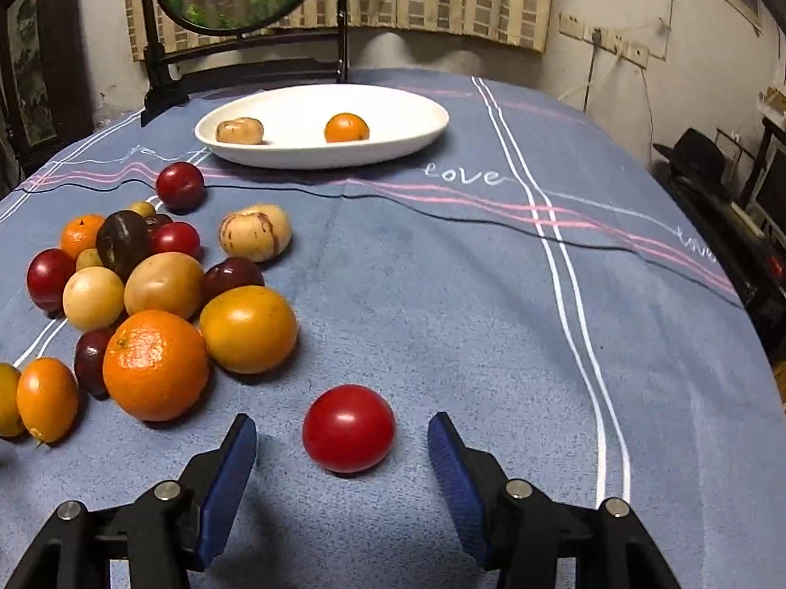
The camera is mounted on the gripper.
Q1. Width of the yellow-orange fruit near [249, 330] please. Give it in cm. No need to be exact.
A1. Around 4 cm across.

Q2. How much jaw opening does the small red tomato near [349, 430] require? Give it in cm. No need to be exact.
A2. Somewhere near 3 cm.

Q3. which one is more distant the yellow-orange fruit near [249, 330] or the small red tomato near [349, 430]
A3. The yellow-orange fruit is further.

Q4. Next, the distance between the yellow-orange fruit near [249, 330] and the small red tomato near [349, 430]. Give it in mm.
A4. My estimate is 54 mm.

